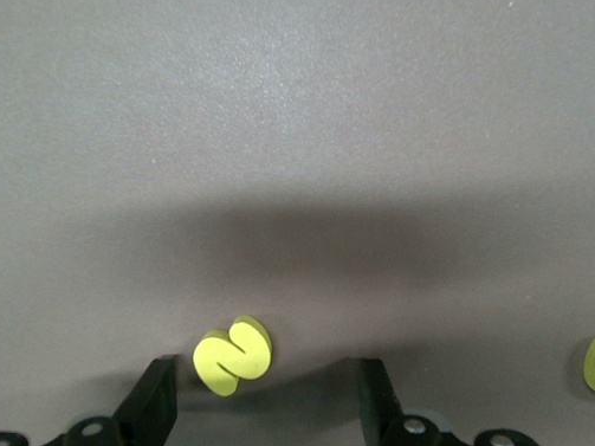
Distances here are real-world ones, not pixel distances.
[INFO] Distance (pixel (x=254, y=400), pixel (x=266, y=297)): 4 centimetres
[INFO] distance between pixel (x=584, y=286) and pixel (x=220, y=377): 12 centimetres
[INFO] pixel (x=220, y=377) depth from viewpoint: 15 centimetres
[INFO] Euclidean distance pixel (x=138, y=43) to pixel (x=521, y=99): 12 centimetres
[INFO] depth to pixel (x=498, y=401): 16 centimetres
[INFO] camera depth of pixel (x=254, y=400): 16 centimetres
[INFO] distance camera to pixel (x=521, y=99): 14 centimetres
